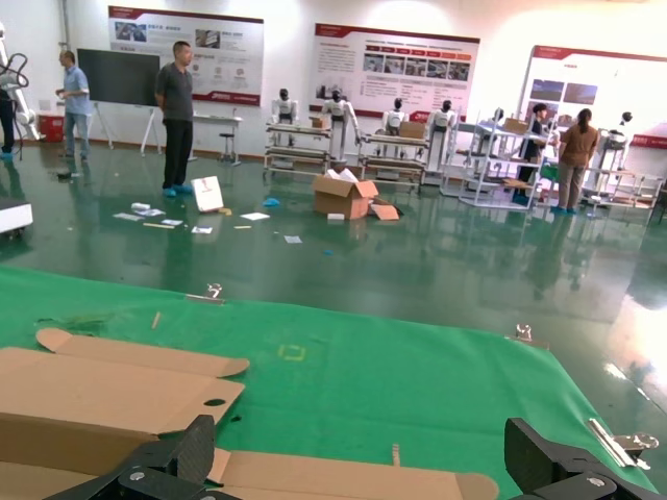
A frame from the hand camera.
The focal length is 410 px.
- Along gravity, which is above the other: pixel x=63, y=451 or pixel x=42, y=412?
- Pixel x=42, y=412.
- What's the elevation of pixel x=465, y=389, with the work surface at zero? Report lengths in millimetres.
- About 0 millimetres.
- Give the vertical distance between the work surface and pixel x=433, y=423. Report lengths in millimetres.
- About 0 millimetres.
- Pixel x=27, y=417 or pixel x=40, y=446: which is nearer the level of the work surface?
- Pixel x=40, y=446.
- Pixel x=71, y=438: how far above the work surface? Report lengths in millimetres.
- About 32 millimetres.
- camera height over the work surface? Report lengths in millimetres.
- About 345 millimetres.
